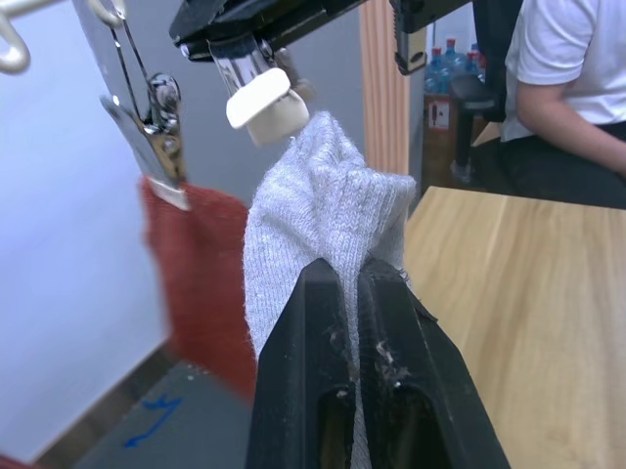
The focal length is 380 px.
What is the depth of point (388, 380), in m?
0.061
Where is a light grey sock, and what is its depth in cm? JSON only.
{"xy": [325, 205], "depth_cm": 9.5}
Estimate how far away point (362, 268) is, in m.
0.085
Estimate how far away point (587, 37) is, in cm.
75.7
